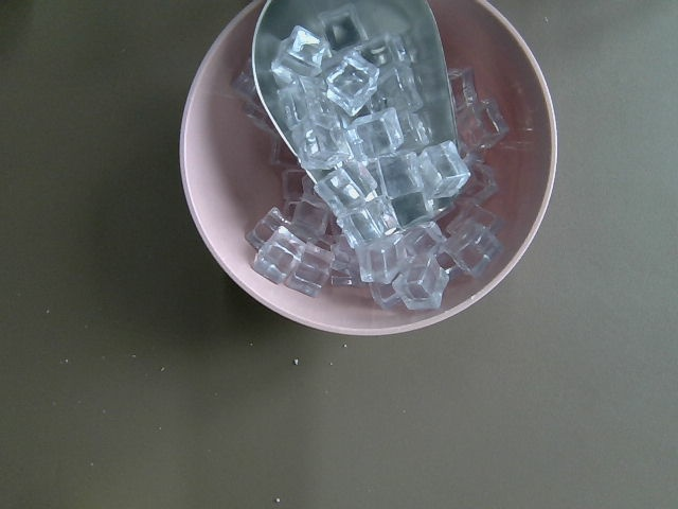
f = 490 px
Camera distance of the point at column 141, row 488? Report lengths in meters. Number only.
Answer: 0.359
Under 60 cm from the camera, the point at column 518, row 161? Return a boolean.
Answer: true
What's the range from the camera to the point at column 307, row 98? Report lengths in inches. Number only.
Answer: 10.5
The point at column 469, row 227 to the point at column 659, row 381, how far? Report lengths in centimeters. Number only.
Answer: 19.4
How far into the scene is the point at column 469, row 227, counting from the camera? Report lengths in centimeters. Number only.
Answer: 27.8
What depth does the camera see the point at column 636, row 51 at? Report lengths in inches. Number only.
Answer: 13.8
